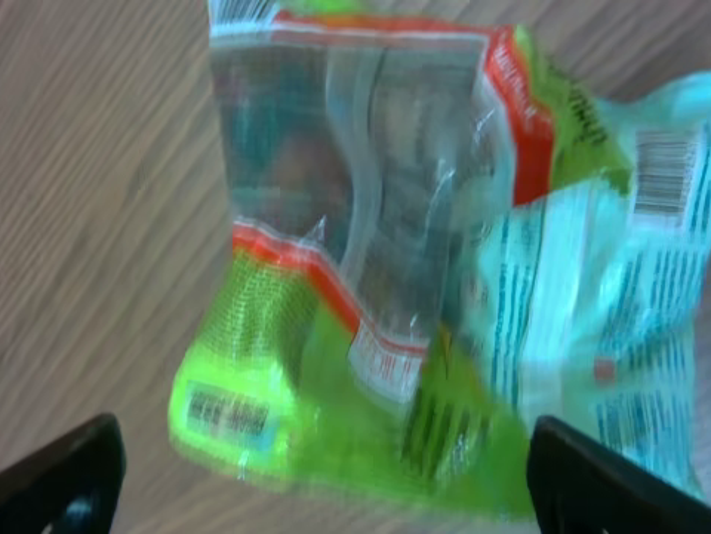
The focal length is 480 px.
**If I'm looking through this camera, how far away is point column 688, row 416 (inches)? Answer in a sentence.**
From the lens, point column 688, row 416 is about 5.5 in away.

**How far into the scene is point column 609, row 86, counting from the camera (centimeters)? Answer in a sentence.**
The camera is separated from point column 609, row 86 by 15.5 cm.

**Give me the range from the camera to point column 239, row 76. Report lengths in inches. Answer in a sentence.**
From the viewpoint of this photo, point column 239, row 76 is 6.6 in away.

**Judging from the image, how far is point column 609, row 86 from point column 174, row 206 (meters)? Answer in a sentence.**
The segment joining point column 609, row 86 and point column 174, row 206 has a length of 0.165 m.

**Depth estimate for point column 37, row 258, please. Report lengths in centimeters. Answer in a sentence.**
Point column 37, row 258 is at a depth of 22.1 cm.

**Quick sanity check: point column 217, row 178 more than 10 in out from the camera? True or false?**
False.

